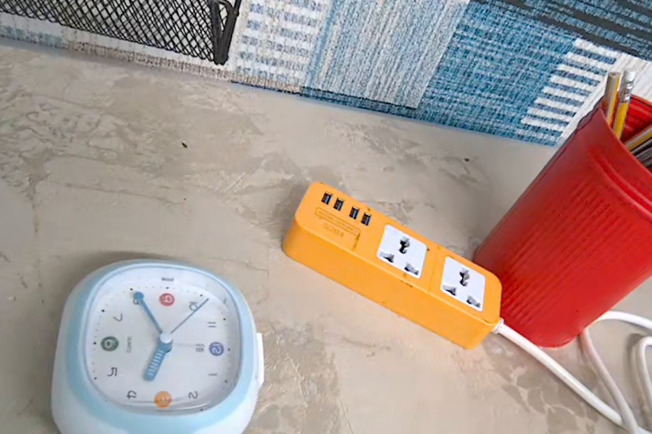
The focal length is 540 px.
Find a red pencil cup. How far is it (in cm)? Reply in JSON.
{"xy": [597, 225], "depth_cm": 35.4}
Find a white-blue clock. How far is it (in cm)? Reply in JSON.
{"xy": [157, 365], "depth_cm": 26.0}
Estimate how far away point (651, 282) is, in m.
0.541
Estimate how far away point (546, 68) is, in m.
0.577
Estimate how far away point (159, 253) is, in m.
0.337
